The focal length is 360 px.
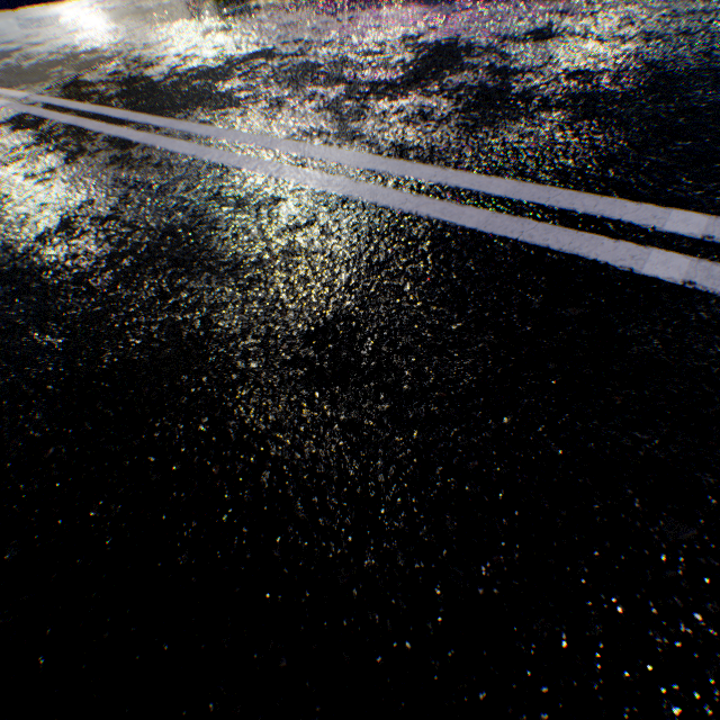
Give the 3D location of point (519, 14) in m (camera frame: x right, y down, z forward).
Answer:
(1.36, -2.95, 3.07)

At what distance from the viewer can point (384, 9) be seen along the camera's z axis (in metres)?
4.04

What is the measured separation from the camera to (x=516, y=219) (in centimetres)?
142

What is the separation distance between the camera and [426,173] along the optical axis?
1.75 m

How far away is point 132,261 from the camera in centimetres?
172

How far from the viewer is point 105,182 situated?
2371mm

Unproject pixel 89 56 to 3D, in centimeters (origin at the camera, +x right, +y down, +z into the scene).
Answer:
(-412, -462, 549)

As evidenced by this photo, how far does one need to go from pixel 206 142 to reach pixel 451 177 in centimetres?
182

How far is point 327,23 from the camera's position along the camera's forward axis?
4.11 metres

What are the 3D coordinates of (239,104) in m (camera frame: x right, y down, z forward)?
(-0.97, -2.05, 2.89)

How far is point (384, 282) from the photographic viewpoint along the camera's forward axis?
133 centimetres

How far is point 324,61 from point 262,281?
2.92 m

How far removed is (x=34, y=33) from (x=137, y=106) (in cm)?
1023

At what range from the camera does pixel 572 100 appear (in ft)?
6.41

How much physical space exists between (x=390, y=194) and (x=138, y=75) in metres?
4.37

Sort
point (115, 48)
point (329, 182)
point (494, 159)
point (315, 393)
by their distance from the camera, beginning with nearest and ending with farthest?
point (315, 393) → point (494, 159) → point (329, 182) → point (115, 48)

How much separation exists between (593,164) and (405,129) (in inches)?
40.7

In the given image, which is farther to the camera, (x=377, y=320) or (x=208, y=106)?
(x=208, y=106)

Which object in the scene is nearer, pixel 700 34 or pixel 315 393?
pixel 315 393

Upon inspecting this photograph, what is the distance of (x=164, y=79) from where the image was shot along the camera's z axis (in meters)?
3.81

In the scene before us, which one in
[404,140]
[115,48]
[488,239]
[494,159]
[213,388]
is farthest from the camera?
[115,48]

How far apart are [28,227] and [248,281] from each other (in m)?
1.73

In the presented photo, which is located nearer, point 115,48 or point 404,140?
point 404,140
